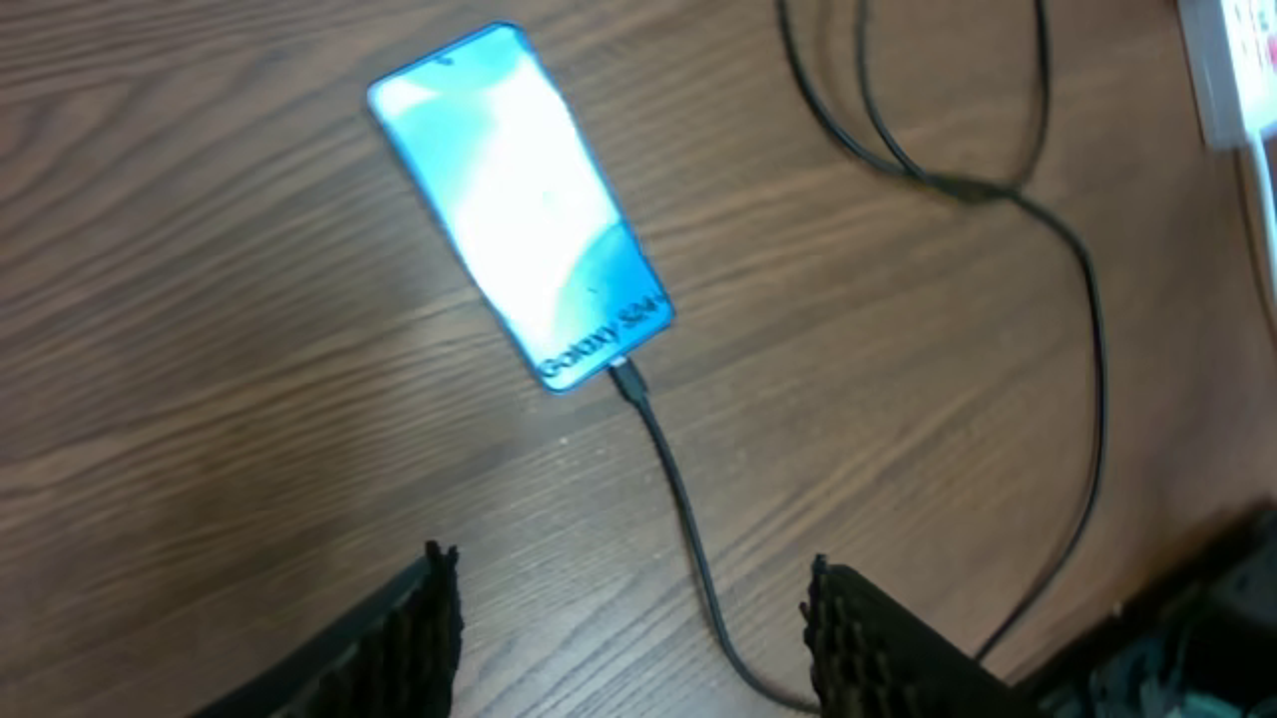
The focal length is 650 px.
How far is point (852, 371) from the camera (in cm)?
37.0
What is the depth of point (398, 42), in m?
0.279
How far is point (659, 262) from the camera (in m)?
0.326
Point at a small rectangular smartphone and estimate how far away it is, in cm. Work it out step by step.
Location: (471, 112)
Endpoints: (436, 53), (618, 356)
Apparent size = sqrt((618 - 436)**2 + (356 - 53)**2) = 353 px
Real size ~ 15.5 cm
Depth = focal length * real size / apparent size = 650 * 15.5 / 353 = 28.5 cm
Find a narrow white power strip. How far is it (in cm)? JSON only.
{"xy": [1240, 102], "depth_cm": 42.9}
